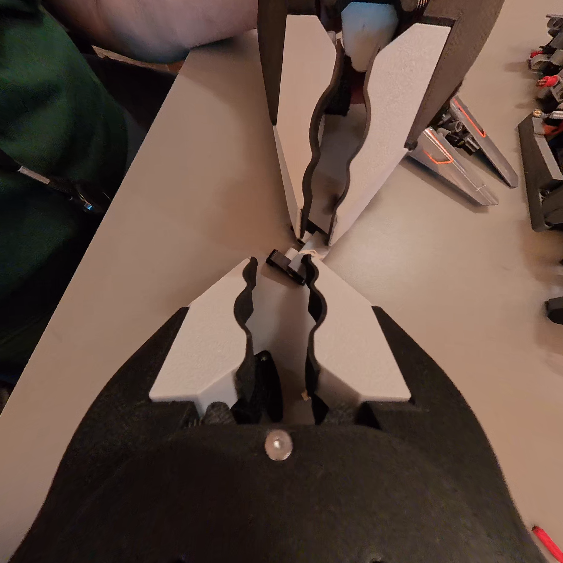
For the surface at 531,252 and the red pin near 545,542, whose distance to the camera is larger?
The surface at 531,252

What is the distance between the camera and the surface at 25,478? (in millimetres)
135 millimetres

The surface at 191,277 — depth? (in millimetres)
168 millimetres

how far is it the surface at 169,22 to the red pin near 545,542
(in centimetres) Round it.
44 centimetres

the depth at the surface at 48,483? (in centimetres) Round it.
13 centimetres

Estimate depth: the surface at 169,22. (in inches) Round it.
8 inches

